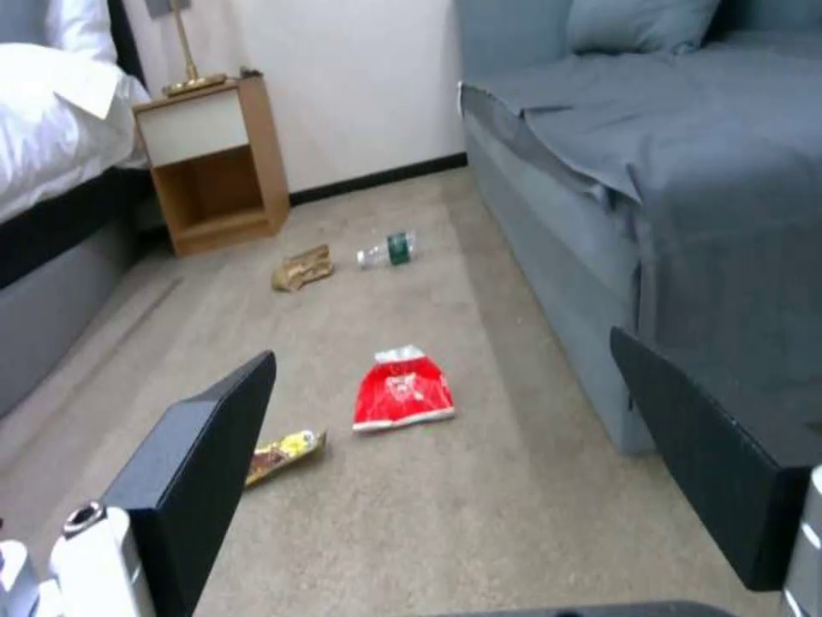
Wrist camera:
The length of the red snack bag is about 148 mm.
